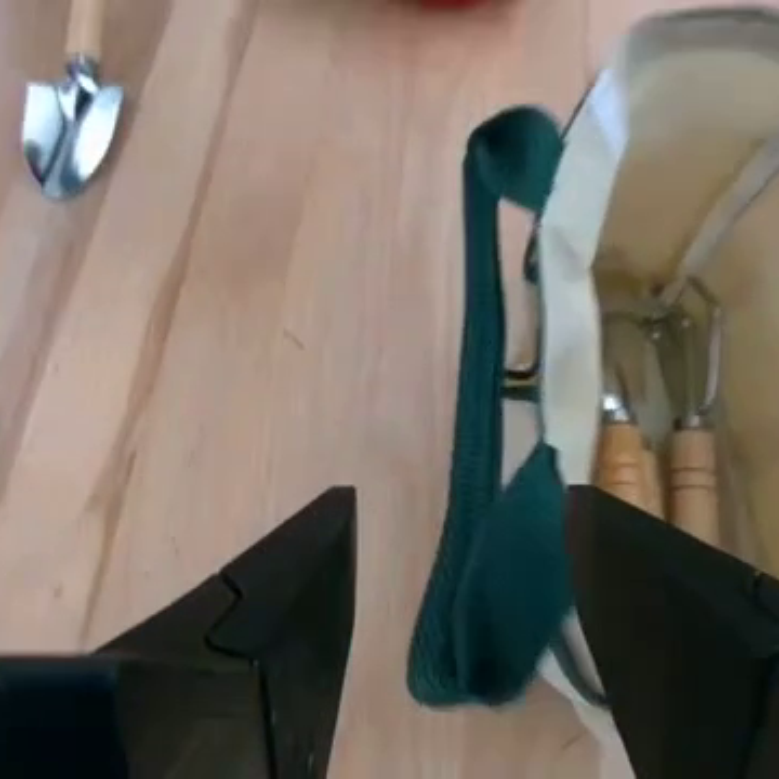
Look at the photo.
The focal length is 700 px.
Which direction, right or left, do you sweep the trowel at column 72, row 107 to get it farther from the gripper, as the camera sees it?
Options: left | right
=> left
Shifting the gripper to the camera's left: is that moving closer to the trowel?
Options: no | yes
=> yes
